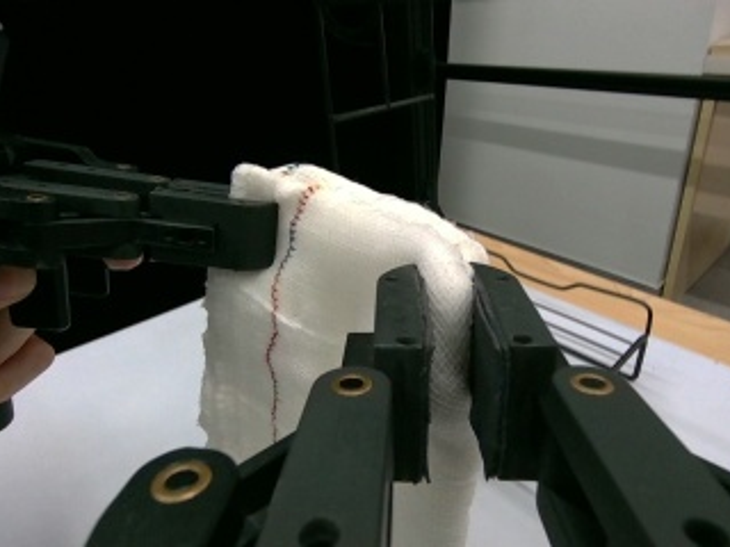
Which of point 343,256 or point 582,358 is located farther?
point 582,358

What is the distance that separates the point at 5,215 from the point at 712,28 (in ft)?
4.577

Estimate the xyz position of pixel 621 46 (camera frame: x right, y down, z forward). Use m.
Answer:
(0.661, -0.585, 1.224)

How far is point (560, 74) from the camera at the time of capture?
1.094 meters

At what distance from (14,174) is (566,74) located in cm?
114.8

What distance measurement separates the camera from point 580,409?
5.5cm

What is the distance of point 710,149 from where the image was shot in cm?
119.2

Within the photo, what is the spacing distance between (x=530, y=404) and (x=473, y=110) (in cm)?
175.7

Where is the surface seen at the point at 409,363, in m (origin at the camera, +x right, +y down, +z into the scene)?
(0.006, 0.012, 0.066)

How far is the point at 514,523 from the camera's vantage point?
0.891 ft

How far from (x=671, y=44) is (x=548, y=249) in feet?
2.337

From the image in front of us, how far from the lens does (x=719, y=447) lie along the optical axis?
0.971 ft

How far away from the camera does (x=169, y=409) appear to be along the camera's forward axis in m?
0.386

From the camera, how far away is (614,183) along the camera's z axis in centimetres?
139.1

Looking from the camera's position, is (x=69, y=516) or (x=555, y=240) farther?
(x=555, y=240)

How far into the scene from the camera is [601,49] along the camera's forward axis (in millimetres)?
1264

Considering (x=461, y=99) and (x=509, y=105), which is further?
(x=461, y=99)

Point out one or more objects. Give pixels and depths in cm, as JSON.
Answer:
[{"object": "cloth", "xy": [341, 263], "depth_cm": 15.2}]
